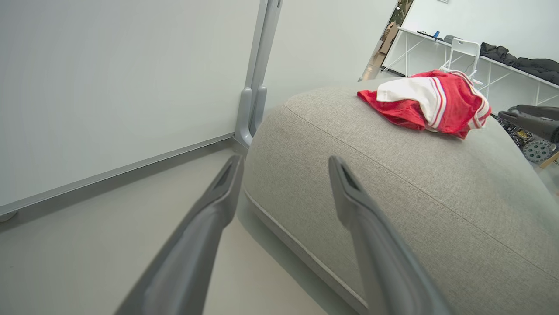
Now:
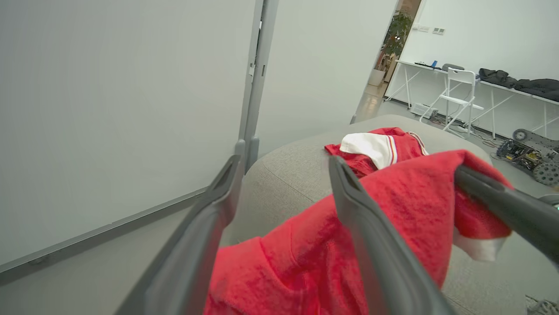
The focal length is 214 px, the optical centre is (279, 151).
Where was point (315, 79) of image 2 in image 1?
[331, 26]
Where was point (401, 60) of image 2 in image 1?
[404, 28]
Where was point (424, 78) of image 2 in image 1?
[424, 50]
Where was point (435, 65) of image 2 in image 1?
[437, 36]
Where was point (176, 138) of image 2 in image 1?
[174, 75]
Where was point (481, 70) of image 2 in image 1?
[483, 44]
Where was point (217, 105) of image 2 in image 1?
[224, 38]
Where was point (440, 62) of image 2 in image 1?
[443, 33]
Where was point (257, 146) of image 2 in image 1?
[264, 97]
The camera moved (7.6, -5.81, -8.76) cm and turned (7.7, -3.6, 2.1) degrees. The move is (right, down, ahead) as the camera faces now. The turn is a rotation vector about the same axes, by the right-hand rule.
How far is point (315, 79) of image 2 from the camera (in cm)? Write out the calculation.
In image 1: (331, 26)
Lens distortion: small
With the camera's turn undone = (331, 26) rotated by (-7.7, 3.6, -2.1) degrees = (338, 58)
Parallax in x = 338 - 315 = 23 px
Pixels from centre = 338 - 279 = 59 px
Depth = (focal length * move right - pixels from centre * move ahead) / parallax = (214 * 7.6 - 59 * (-8.76)) / 23 = (1626.4 - (-516.84)) / 23 = 2143.24 / 23 = 93.2 cm
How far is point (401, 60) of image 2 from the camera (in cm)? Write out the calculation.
In image 1: (404, 28)
Lens distortion: small
With the camera's turn undone = (404, 28) rotated by (-7.7, 3.6, -2.1) degrees = (410, 56)
Parallax in x = 410 - 401 = 9 px, too small to triangulate
Depth by eye: about 358.9 cm
